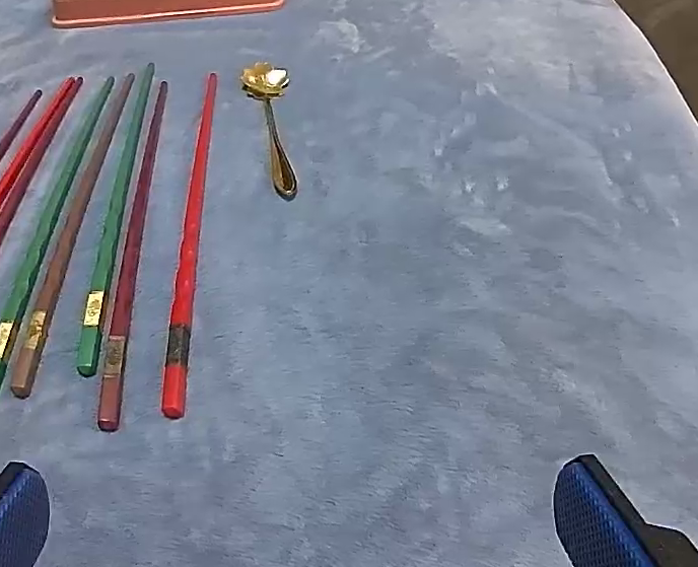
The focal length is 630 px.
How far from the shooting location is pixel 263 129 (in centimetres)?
34.7

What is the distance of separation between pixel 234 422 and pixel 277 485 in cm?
3.0

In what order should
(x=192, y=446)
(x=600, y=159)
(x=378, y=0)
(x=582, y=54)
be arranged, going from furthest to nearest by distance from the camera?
(x=378, y=0) > (x=582, y=54) > (x=600, y=159) > (x=192, y=446)

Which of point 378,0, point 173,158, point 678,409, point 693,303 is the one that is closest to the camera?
point 678,409

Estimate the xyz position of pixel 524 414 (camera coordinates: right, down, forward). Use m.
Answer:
(0.069, 0.051, 0.236)

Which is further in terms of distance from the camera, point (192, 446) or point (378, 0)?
point (378, 0)

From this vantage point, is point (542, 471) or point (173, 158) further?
point (173, 158)

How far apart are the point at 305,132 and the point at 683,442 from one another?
0.250 m

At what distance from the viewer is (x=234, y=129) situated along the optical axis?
13.60 inches

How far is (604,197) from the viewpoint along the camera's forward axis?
0.330m

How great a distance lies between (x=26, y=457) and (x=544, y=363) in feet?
0.684

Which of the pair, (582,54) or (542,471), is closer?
(542,471)

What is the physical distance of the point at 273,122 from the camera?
350 millimetres

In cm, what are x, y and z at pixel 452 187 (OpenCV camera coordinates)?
(5.5, -5.0, 32.4)

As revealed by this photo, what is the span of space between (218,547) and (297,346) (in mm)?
88

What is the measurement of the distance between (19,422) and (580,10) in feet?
1.786

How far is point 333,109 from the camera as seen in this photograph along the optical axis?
0.364 metres

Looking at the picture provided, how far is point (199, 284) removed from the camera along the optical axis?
268 mm

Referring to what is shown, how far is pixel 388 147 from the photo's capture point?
342 mm

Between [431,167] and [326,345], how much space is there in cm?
13.0

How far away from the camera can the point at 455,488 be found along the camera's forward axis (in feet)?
0.701

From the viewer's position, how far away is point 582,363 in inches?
10.04

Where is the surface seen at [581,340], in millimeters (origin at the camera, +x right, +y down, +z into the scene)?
(103, 24, 263)
